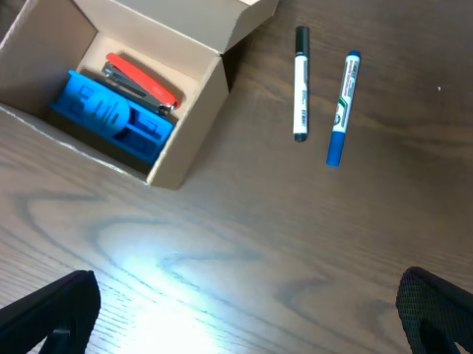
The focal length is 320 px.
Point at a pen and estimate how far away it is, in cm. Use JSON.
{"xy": [301, 112], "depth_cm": 36.6}
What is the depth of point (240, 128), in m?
0.382
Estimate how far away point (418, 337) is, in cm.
8.4
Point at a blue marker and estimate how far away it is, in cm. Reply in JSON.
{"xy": [353, 59], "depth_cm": 37.1}
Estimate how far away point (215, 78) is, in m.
0.303
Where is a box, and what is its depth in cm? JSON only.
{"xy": [173, 34], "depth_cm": 29.6}
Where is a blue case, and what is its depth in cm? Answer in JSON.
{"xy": [91, 104], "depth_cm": 36.1}
